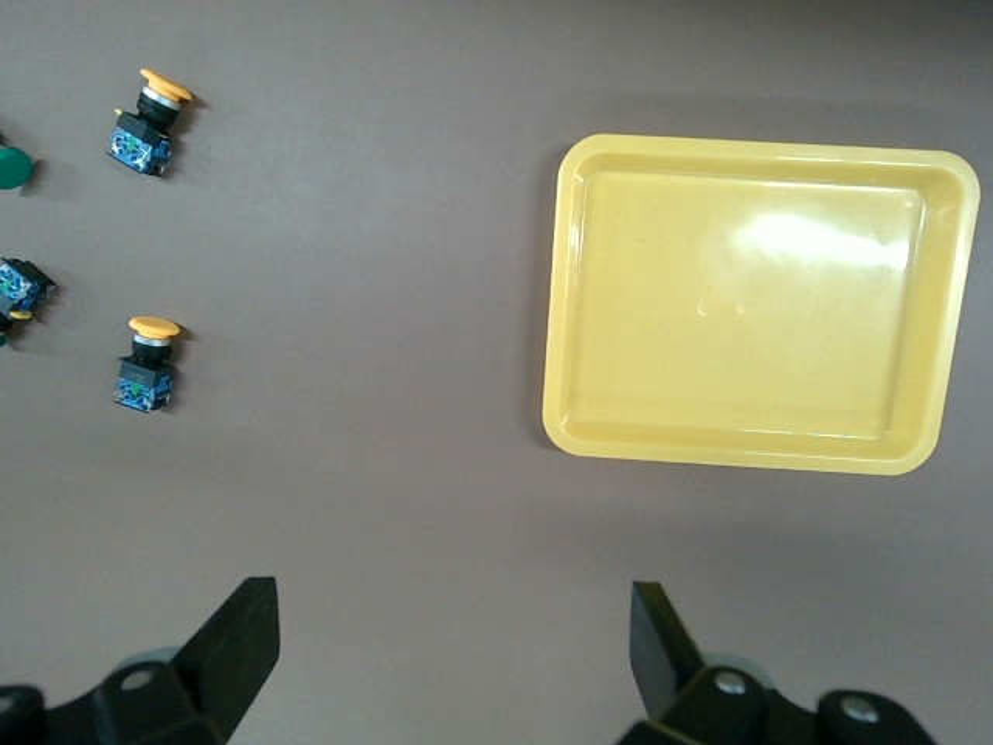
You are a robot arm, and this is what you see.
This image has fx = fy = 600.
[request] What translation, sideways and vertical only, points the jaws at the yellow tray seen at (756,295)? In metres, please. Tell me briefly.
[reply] 0.234 m to the right and 0.086 m up should do it.
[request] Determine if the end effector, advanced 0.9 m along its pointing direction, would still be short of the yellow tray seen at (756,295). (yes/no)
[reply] No.
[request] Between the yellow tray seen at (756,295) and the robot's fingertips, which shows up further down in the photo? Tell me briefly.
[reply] In the photo, the robot's fingertips appear further down.
